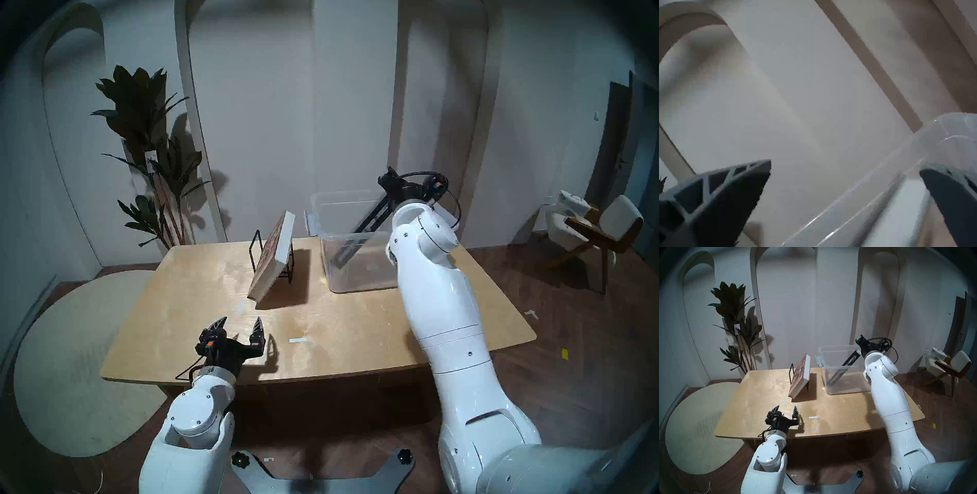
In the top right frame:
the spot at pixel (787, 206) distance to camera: 1.49 m
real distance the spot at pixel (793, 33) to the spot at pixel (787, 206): 1.10 m
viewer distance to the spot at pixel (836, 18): 1.40 m
